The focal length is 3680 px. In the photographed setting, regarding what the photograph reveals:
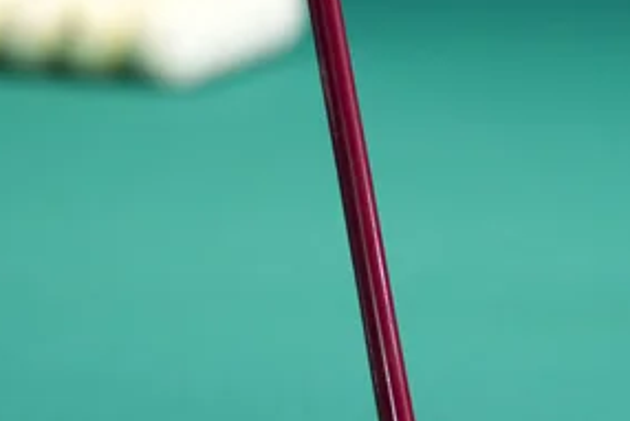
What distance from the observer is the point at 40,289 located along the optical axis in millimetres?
2575

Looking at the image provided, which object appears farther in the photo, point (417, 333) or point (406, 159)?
point (406, 159)

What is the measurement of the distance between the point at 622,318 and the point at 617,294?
0.12 m

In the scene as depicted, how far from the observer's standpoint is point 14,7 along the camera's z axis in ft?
13.8

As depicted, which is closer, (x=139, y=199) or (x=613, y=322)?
(x=613, y=322)

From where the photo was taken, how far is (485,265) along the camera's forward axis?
2685 mm

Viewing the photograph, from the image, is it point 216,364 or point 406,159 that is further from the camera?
point 406,159

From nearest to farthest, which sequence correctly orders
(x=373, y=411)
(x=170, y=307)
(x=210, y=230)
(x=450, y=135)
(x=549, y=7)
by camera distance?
(x=373, y=411)
(x=170, y=307)
(x=210, y=230)
(x=450, y=135)
(x=549, y=7)

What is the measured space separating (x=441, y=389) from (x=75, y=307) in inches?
16.9

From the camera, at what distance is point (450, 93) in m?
4.02

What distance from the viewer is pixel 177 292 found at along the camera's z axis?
8.44 feet

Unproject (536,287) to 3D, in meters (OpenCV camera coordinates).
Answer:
(0.15, 0.05, 2.55)

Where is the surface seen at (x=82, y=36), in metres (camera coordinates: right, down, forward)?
(-0.26, -0.20, 4.17)

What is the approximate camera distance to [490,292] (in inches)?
99.6

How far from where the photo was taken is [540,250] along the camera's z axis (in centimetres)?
276

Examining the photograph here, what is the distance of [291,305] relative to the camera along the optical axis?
249cm

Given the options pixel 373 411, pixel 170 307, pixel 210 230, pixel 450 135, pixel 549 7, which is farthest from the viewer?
pixel 549 7

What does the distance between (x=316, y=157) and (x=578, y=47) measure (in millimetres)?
1208

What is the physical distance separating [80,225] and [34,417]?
94cm

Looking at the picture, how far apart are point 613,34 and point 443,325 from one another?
7.94 ft

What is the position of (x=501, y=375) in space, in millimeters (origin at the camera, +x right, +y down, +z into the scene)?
(110, 97, 2169)

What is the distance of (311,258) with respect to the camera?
9.10 ft

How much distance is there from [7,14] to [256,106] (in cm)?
44
